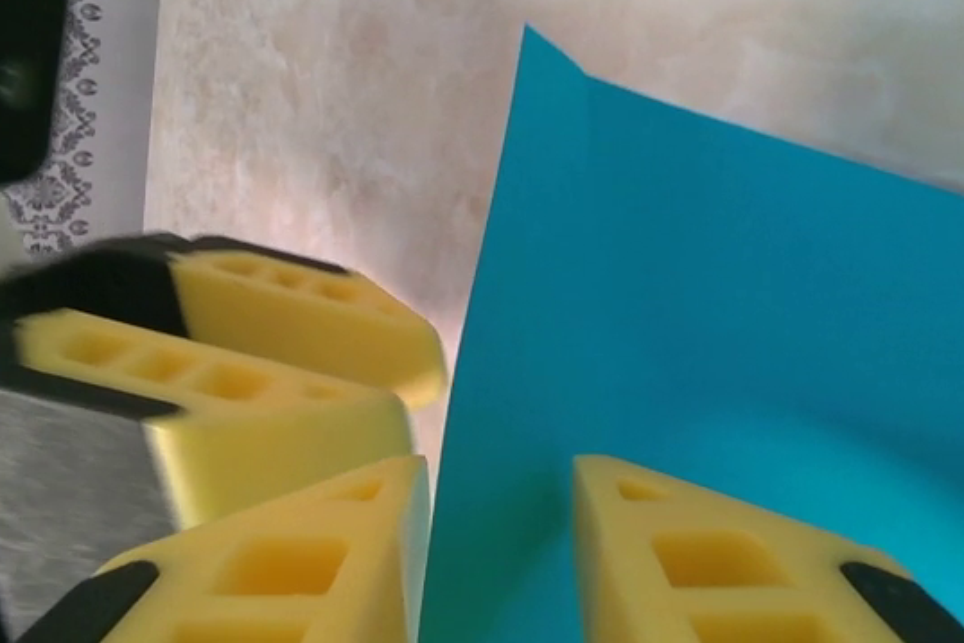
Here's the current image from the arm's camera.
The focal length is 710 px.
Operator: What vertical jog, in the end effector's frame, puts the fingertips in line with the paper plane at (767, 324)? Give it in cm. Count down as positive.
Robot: -0.4
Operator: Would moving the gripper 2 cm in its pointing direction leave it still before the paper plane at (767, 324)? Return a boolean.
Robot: true
